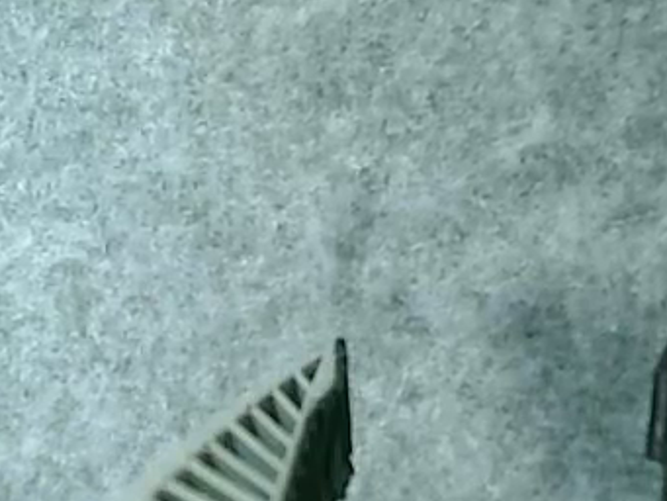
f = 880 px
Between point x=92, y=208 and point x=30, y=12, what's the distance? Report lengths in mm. Just about 53 mm.
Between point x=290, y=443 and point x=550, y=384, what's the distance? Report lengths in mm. Just about 59 mm.
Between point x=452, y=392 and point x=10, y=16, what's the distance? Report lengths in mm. Just about 142 mm.
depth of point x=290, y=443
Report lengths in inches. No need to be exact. Around 4 in.
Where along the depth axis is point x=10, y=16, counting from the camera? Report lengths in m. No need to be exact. Maybe 0.22 m.
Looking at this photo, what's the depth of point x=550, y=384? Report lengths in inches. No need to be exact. Estimated at 6 in.
